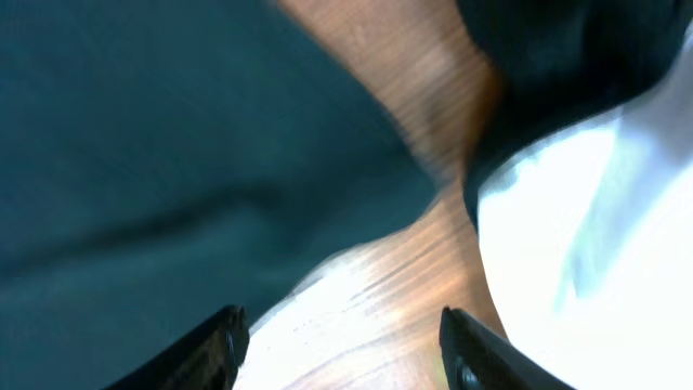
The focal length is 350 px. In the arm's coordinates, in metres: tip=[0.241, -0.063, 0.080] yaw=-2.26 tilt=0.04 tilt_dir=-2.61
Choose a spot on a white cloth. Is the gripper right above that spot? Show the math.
White cloth: at (586, 200)
Spot straight below the gripper: (337, 185)
Offset right in the image ~ 0.128 m
Offset up in the image ~ -0.007 m
Image right, in the arm's axes = (cos(yaw), sin(yaw)) = (cos(-2.26), sin(-2.26)) = (-0.636, -0.772)
Image up, in the arm's axes = (-sin(yaw), cos(yaw)) = (0.772, -0.636)
Move = offset right * image right + offset up * image up = 0.128 * (-0.636, -0.772) + (-0.007) * (0.772, -0.636) = (-0.087, -0.094) m
Goal = tip + move = (0.241, -0.063) + (-0.087, -0.094) = (0.154, -0.157) m
Distance to move = sqrt((-0.087)**2 + (-0.094)**2) = 0.128 m
Lined up (within 0.02 m)? 0.128 >= 0.02, so no
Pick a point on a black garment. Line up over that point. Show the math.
Black garment: at (208, 163)
Spot straight below the gripper: (337, 185)
Offset right in the image ~ -0.063 m
Offset up in the image ~ 0.013 m
Image right, in the arm's axes = (cos(yaw), sin(yaw)) = (cos(-2.26), sin(-2.26)) = (-0.636, -0.772)
Image up, in the arm's axes = (-sin(yaw), cos(yaw)) = (0.772, -0.636)
Move = offset right * image right + offset up * image up = -0.063 * (-0.636, -0.772) + 0.013 * (0.772, -0.636) = (0.050, 0.040) m
Goal = tip + move = (0.241, -0.063) + (0.050, 0.040) = (0.291, -0.023) m
Distance to move = sqrt(0.050**2 + 0.040**2) = 0.064 m
Lined up already (within 0.02 m)? 0.064 >= 0.02, so no
